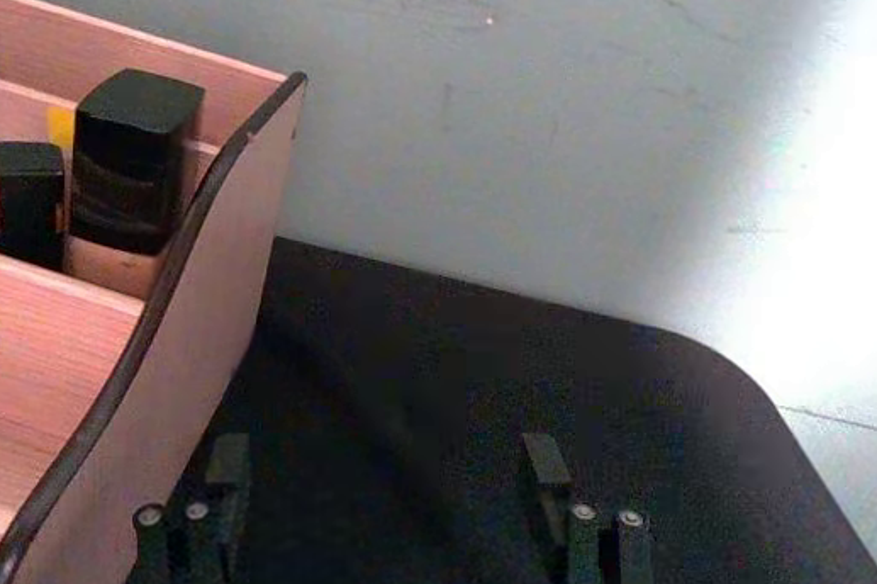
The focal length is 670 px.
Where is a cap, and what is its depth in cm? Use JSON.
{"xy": [133, 119], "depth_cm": 17.4}
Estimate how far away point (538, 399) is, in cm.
34.6
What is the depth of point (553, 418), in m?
0.34
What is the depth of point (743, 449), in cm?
34.9
